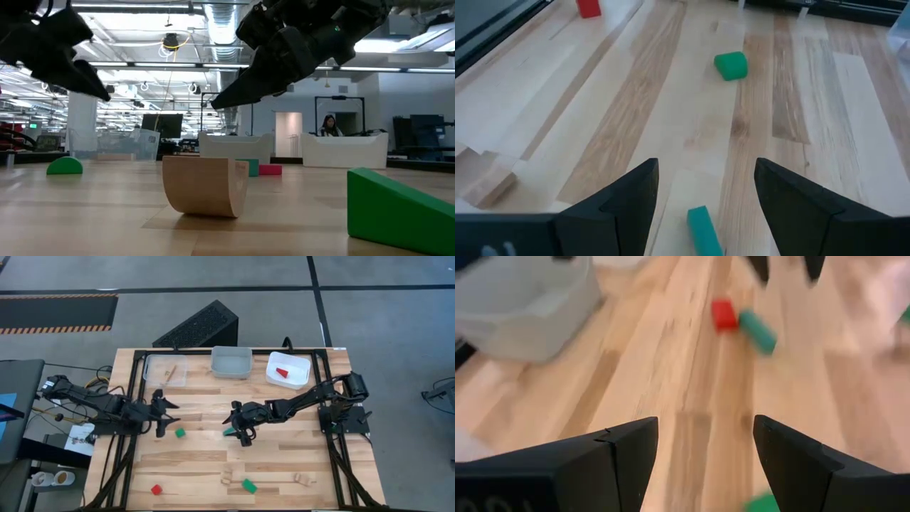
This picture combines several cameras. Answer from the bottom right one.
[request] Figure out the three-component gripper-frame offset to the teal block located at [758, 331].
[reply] right: 84 millimetres, then up: 21 millimetres, then forward: 209 millimetres
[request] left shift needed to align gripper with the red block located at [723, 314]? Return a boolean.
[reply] false
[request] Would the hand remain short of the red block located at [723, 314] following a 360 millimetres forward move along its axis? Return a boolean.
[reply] false
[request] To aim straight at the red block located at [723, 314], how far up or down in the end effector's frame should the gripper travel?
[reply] up: 39 millimetres
